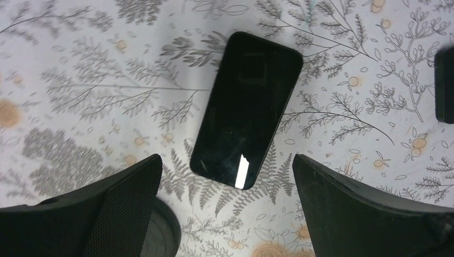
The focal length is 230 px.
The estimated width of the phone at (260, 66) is 71mm.
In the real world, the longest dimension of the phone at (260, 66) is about 145mm.
